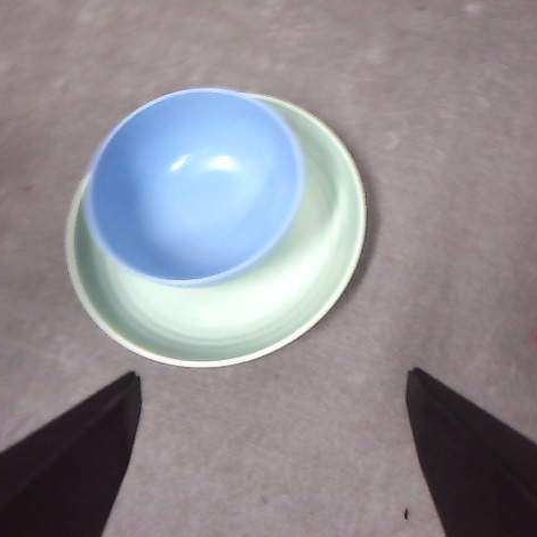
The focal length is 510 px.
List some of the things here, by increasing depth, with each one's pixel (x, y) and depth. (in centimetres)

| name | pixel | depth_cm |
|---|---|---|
| light green plate | [254, 313] | 34.6 |
| blue bowl | [193, 186] | 38.6 |

